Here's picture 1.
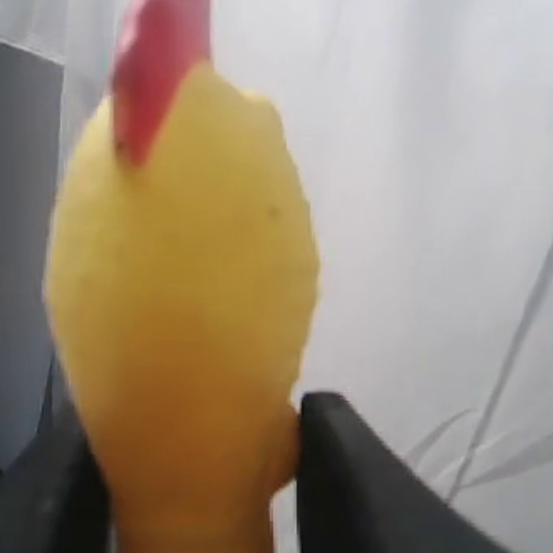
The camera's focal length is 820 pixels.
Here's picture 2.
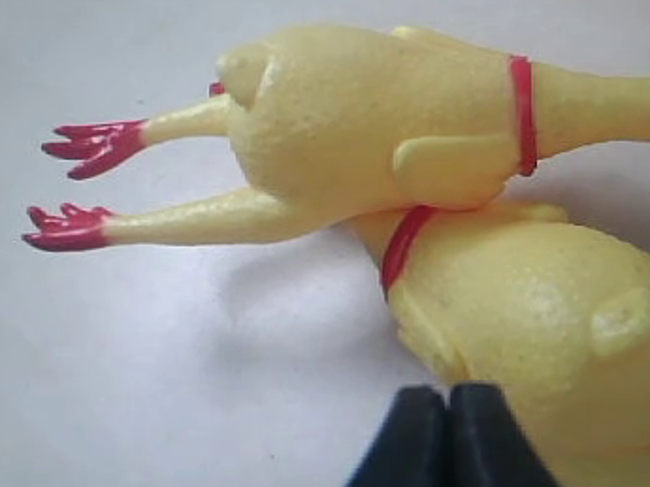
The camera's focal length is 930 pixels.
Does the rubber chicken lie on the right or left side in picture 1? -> left
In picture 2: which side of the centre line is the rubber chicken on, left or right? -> right
